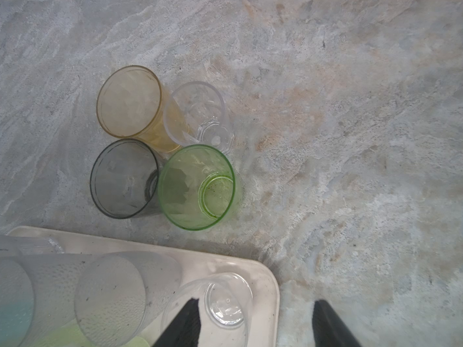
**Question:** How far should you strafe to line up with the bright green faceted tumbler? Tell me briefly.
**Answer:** Looks like 6.8 cm to the left.

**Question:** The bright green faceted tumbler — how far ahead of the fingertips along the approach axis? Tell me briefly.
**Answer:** About 18.4 cm, forward only.

